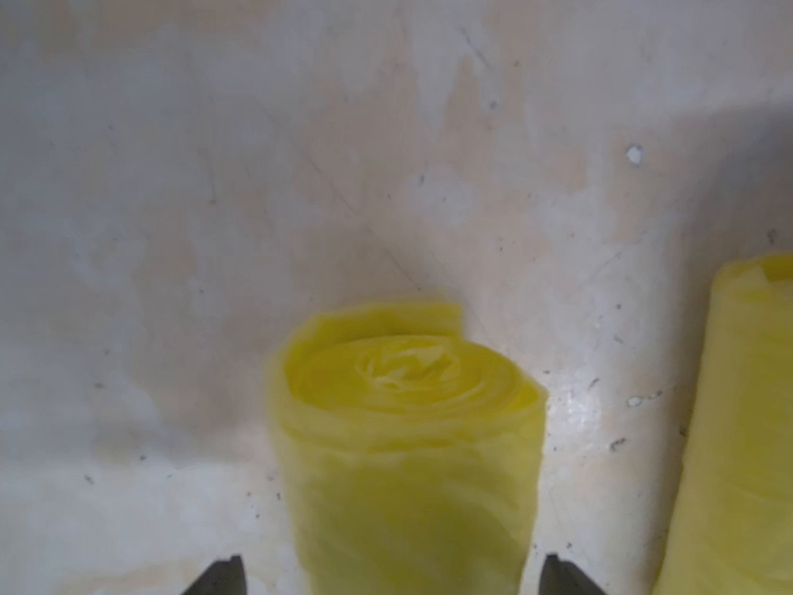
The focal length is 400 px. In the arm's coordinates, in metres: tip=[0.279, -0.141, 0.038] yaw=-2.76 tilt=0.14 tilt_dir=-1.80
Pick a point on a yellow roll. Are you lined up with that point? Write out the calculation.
Yellow roll: at (408, 417)
Going straight down, the gripper lands at: (381, 574)
Gap right in the image: about 0.003 m
Gap up in the image: about 0.047 m
Image right, in the arm's axes = (cos(yaw), sin(yaw)) = (cos(-2.76), sin(-2.76)) = (-0.928, -0.372)
Image up, in the arm's axes = (-sin(yaw), cos(yaw)) = (0.372, -0.928)
Move = gap right * image right + gap up * image up = 0.003 * (-0.928, -0.372) + 0.047 * (0.372, -0.928) = (0.015, -0.045) m
Target = tip + move = (0.279, -0.141) + (0.015, -0.045) = (0.294, -0.186) m
Distance to move = sqrt(0.015^2 + (-0.045)^2) = 0.047 m
Lined up (within 0.02 m)? 0.047 >= 0.02, so no
